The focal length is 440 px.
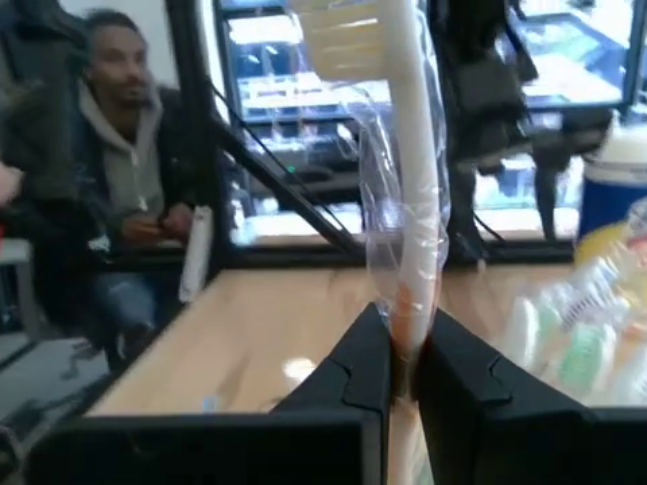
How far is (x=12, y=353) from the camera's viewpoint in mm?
2185

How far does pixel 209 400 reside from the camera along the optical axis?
41.9 cm

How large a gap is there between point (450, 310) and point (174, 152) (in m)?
1.072

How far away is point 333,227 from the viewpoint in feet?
2.249

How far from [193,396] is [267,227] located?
0.404 m

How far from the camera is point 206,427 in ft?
0.116

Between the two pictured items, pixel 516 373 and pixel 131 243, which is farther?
pixel 131 243

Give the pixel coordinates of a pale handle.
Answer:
(407, 177)

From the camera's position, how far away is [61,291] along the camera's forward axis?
4.304ft

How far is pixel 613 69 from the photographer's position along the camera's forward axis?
9.340 feet

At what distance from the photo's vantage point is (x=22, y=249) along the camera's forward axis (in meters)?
1.119

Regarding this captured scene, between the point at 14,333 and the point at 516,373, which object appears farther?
the point at 14,333

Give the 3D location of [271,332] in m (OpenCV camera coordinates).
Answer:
(-0.061, 0.107, 0.530)

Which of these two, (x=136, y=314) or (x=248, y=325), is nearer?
(x=248, y=325)

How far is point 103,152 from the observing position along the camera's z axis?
1.260 meters

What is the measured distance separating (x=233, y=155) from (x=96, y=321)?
0.807 m

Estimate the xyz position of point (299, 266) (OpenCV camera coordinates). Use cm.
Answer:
(-3.6, 3.8, 70.5)

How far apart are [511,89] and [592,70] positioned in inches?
131.09
